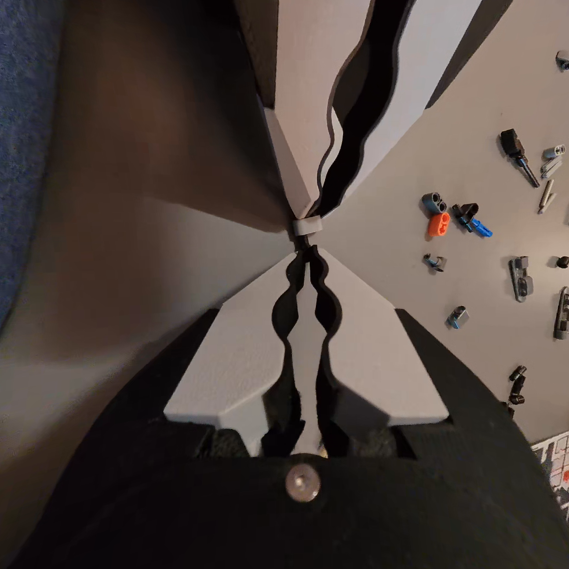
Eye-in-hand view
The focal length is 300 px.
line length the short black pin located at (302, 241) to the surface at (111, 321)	9.3 centimeters.
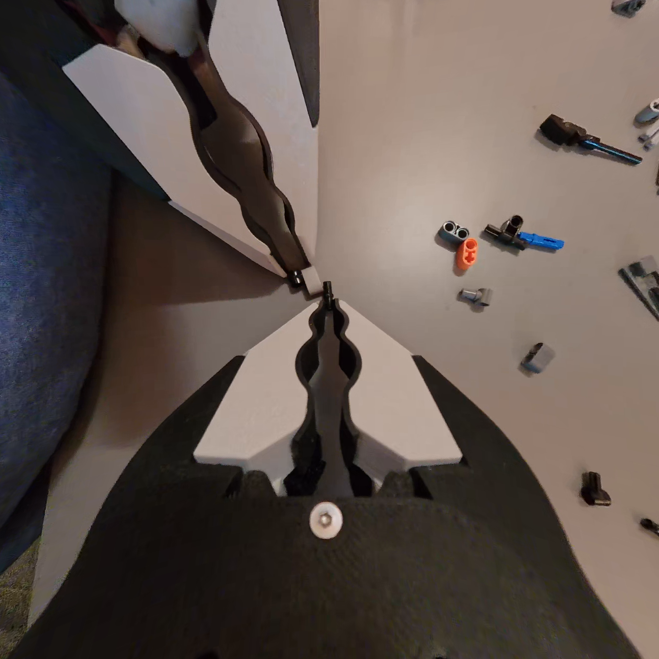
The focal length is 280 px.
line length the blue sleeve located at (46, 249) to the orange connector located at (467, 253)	19.8 centimeters.
